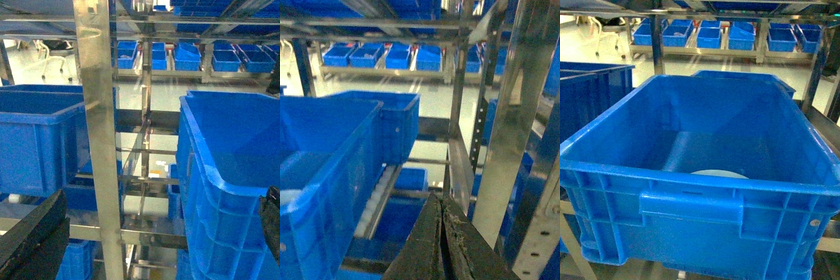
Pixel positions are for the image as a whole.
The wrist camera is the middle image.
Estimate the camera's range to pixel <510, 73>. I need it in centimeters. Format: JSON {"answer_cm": 20.8}
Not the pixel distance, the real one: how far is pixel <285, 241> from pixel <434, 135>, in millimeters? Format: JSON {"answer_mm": 785}
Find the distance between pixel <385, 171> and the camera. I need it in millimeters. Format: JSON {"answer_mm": 673}
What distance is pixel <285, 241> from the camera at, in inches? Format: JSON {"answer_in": 9.0}
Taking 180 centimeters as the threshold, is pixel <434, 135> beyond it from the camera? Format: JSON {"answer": false}
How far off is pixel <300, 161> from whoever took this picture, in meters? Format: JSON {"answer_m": 0.631}
